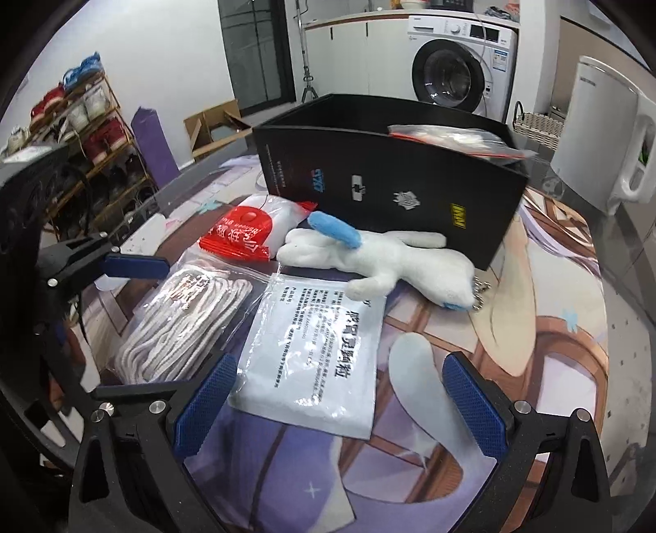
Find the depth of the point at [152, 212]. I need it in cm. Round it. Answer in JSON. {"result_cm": 23}
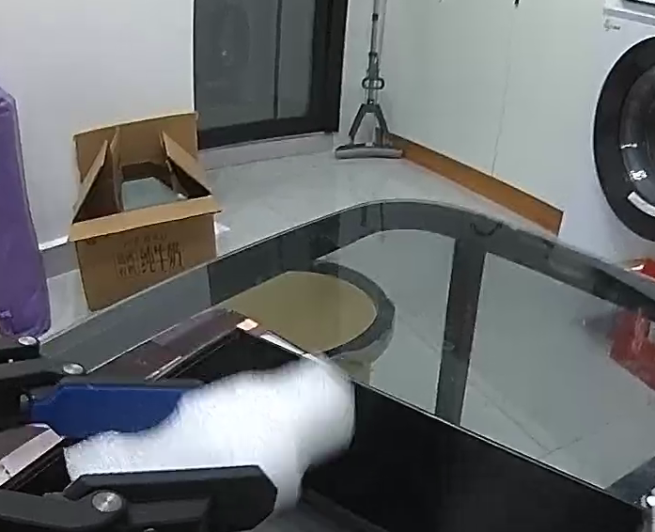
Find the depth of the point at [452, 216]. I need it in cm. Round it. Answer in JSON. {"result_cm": 58}
